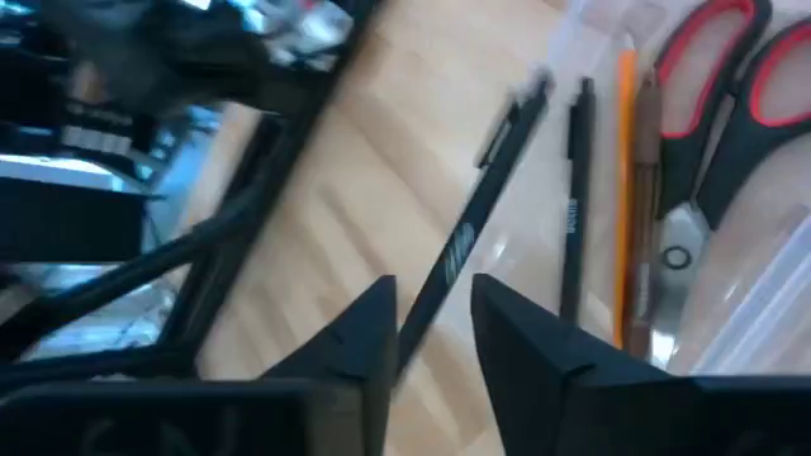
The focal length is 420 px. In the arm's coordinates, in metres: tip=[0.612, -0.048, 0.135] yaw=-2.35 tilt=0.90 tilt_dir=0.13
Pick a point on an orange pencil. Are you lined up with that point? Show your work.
Orange pencil: pixel (624, 190)
Going straight down, the gripper lands at: (617, 291)
Error right in the image ≈ 0.007 m
Error up in the image ≈ 0.050 m
Image right, in the arm's axes = (cos(yaw), sin(yaw)) = (cos(-2.35), sin(-2.35)) = (-0.703, -0.711)
Image up, in the arm's axes = (-sin(yaw), cos(yaw)) = (0.711, -0.703)
Move = error right × image right + error up × image up = 0.007 × (-0.703, -0.711) + 0.050 × (0.711, -0.703) = (0.031, -0.040) m
New position = tip + move = (0.612, -0.048) + (0.031, -0.040) = (0.643, -0.088) m
Length of the move = √(0.031² + (-0.040)²) = 0.051 m
Lined up (within 0.02 m)? 0.051 ≥ 0.02, so no
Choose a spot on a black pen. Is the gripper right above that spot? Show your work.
Black pen: pixel (573, 190)
Going straight down, the gripper lands at: (617, 291)
Error right in the image ≈ -0.018 m
Error up in the image ≈ 0.054 m
Image right, in the arm's axes = (cos(yaw), sin(yaw)) = (cos(-2.35), sin(-2.35)) = (-0.703, -0.711)
Image up, in the arm's axes = (-sin(yaw), cos(yaw)) = (0.711, -0.703)
Move = error right × image right + error up × image up = -0.018 × (-0.703, -0.711) + 0.054 × (0.711, -0.703) = (0.051, -0.025) m
New position = tip + move = (0.612, -0.048) + (0.051, -0.025) = (0.663, -0.073) m
Length of the move = √(0.051² + (-0.025)²) = 0.057 m
Lined up (within 0.02 m)? 0.057 ≥ 0.02, so no
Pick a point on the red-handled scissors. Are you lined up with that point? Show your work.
Red-handled scissors: pixel (710, 76)
Going straight down, the gripper lands at: (617, 291)
Error right in the image ≈ 0.047 m
Error up in the image ≈ 0.095 m
Image right, in the arm's axes = (cos(yaw), sin(yaw)) = (cos(-2.35), sin(-2.35)) = (-0.703, -0.711)
Image up, in the arm's axes = (-sin(yaw), cos(yaw)) = (0.711, -0.703)
Move = error right × image right + error up × image up = 0.047 × (-0.703, -0.711) + 0.095 × (0.711, -0.703) = (0.035, -0.100) m
New position = tip + move = (0.612, -0.048) + (0.035, -0.100) = (0.647, -0.148) m
Length of the move = √(0.035² + (-0.100)²) = 0.106 m
Lined up (within 0.02 m)? 0.106 ≥ 0.02, so no
